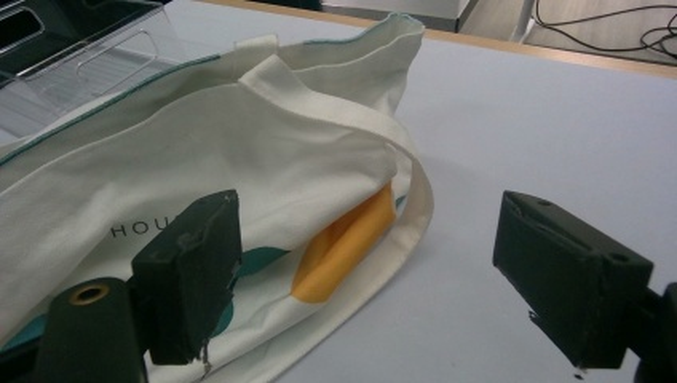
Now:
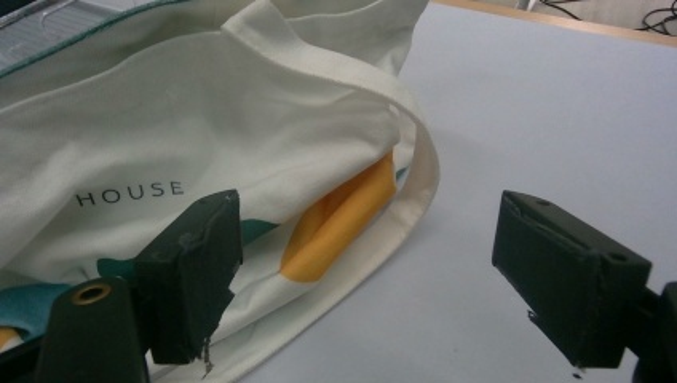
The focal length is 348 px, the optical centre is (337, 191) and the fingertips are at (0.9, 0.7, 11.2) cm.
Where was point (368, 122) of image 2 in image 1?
[367, 158]
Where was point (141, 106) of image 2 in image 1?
[171, 149]
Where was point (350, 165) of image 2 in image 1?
[352, 196]
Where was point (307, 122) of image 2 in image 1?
[313, 158]
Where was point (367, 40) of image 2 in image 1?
[366, 82]
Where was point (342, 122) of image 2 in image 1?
[344, 158]
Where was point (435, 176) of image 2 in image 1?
[429, 203]
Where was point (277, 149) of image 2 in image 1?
[286, 183]
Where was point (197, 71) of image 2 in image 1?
[218, 117]
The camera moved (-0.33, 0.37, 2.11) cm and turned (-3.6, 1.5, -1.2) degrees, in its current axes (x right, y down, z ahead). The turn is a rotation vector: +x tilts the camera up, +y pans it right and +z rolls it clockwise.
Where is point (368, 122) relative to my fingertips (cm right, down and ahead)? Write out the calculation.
In image 1: (367, 158)
Lens distortion: small, but the point shifts too little to triangulate reliably
Depth ≈ 17.5 cm
Right of the camera = (x − centre x) × depth / focal length = (368 − 337) × 17.5 / 348 = 1.6 cm
Down from the camera = (y − centre y) × depth / focal length = (122 − 191) × 17.5 / 348 = -3.5 cm
From the fingertips = (right, down, depth) − fingertips = (1.6, -3.5, 17.5) − (0.9, 0.7, 11.2) = (0.7, -4.2, 6.3) cm
Between the fingers? no
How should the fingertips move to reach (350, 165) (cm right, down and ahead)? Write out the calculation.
In image 1: (352, 196)
Lens distortion: small
Corrected for the turn = (352, 196) rotated by (3.6, -1.5, 1.2) degrees = (343, 174)
Shift in y = 174 − 165 = 9 px, too small to triangulate
Depth ≈ 17.6 cm
Right of the camera = (x − centre x) × depth / focal length = (350 − 337) × 17.6 / 348 = 0.7 cm
Down from the camera = (y − centre y) × depth / focal length = (165 − 191) × 17.6 / 348 = -1.3 cm
From the fingertips = (right, down, depth) − fingertips = (0.7, -1.3, 17.6) − (0.9, 0.7, 11.2) = (-0.2, -2.0, 6.4) cm
Between the fingers? no
